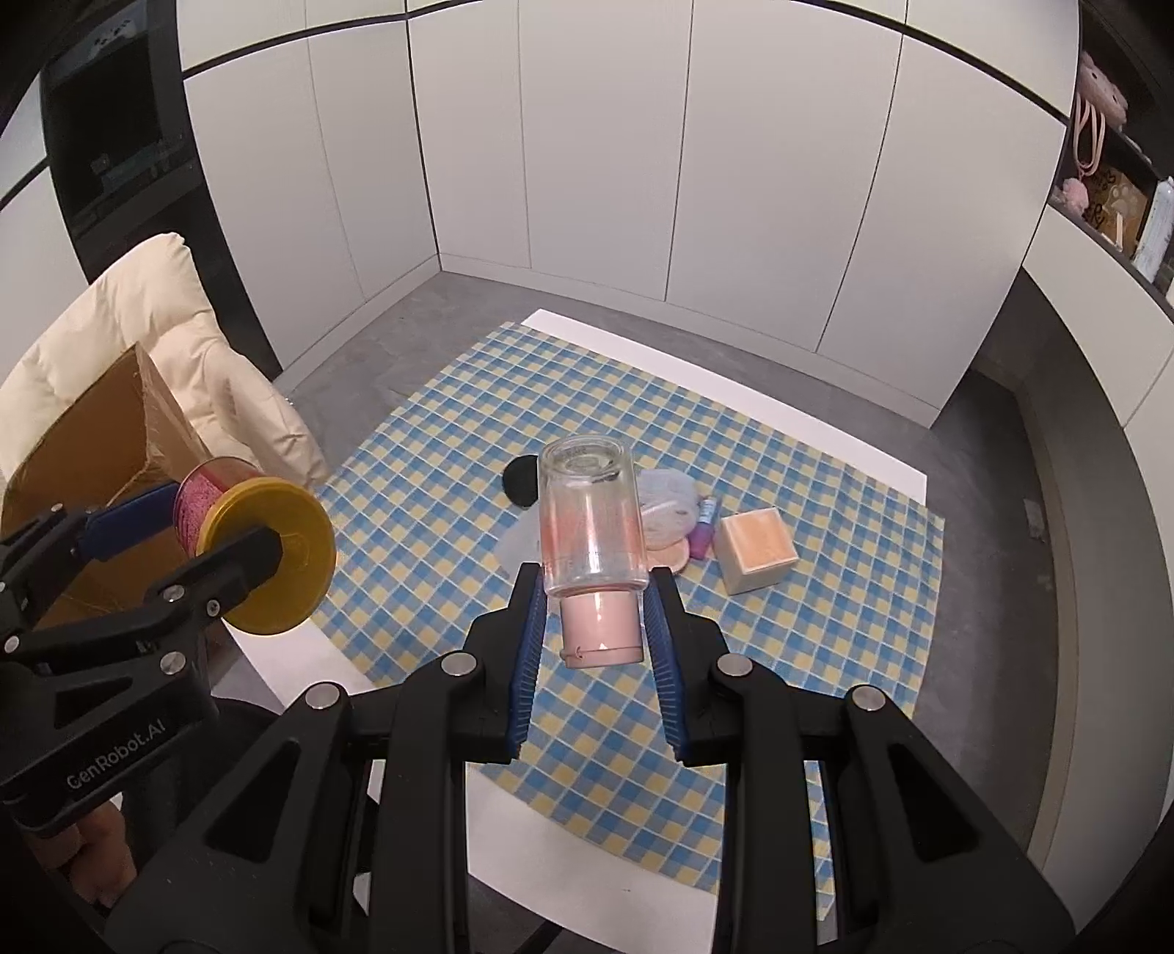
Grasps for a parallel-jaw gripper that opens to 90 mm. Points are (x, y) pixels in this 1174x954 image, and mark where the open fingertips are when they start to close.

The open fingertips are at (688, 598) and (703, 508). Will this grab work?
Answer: No

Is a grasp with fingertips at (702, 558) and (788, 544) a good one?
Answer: Yes

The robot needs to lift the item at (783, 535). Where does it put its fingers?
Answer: [[739, 511], [766, 605]]

